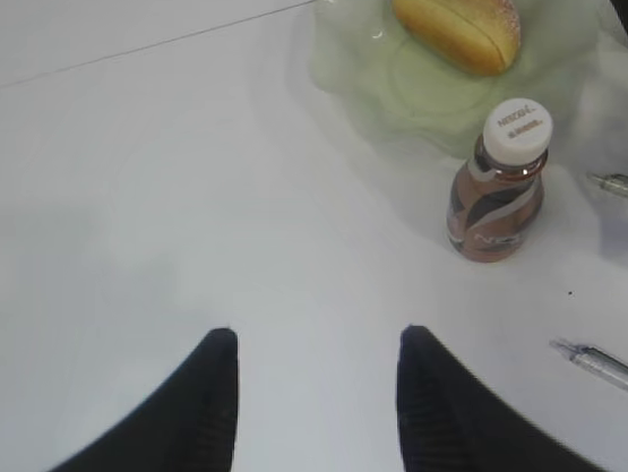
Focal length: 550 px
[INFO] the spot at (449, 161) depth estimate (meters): 0.456
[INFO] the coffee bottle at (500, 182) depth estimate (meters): 0.308
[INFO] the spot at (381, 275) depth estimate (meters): 0.434
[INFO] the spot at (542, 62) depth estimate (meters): 0.445
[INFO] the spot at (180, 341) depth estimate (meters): 0.445
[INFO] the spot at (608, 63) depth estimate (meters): 0.461
